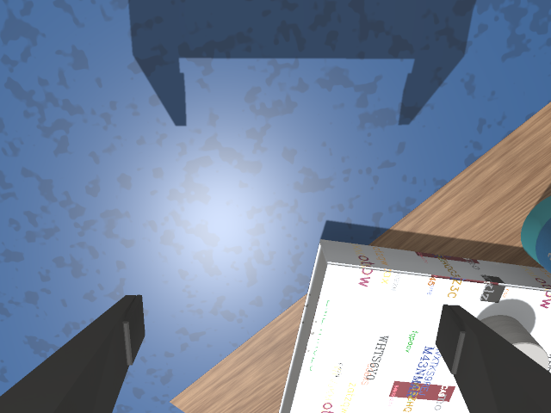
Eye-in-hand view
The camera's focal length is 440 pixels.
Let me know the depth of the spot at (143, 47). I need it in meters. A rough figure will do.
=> ~0.21 meters
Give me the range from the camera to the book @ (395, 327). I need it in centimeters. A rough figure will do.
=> ~25 centimeters
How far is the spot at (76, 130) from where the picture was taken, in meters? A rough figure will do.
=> ~0.22 meters
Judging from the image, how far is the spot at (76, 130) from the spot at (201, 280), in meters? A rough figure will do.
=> ~0.11 meters
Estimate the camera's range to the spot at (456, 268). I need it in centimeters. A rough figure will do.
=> ~25 centimeters
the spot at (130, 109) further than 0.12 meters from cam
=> yes
